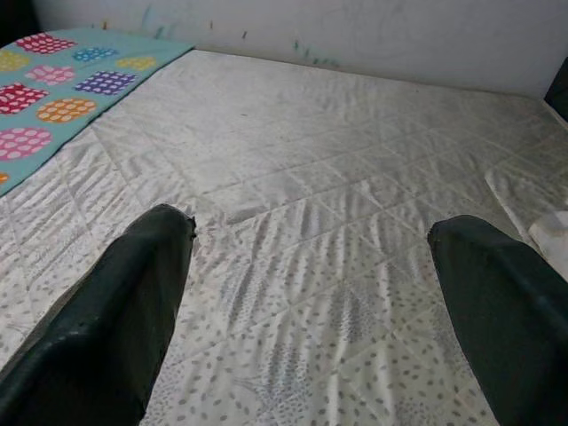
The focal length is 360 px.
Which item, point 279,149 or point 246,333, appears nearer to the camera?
point 246,333

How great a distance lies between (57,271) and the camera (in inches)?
20.52

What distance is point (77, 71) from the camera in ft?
3.415

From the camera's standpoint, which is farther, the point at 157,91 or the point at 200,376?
the point at 157,91

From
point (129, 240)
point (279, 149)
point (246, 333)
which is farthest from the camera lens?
point (279, 149)

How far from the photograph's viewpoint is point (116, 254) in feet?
0.232

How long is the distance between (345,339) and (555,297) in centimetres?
44.0

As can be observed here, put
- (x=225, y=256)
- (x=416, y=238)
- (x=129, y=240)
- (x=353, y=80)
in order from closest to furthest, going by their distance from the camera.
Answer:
(x=129, y=240)
(x=225, y=256)
(x=416, y=238)
(x=353, y=80)

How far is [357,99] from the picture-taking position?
106.2 cm

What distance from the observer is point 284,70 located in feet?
3.925

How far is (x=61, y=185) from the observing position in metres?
0.669

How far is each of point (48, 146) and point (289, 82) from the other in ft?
2.227

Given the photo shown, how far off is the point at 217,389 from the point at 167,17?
1.273m

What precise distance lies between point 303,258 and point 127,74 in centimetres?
84.0

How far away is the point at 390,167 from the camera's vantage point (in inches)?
31.49

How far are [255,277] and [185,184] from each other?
263mm

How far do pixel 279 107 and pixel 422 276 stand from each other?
0.605 meters

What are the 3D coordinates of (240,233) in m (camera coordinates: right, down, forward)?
(-0.072, 0.039, 0.605)

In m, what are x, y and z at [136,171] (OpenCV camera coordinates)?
(-0.292, -0.076, 0.716)

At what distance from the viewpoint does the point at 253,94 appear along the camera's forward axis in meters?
1.030

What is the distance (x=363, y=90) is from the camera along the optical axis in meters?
1.118

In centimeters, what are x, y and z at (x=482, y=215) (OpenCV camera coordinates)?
(38.6, 0.9, 70.3)

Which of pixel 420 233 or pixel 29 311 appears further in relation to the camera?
pixel 420 233
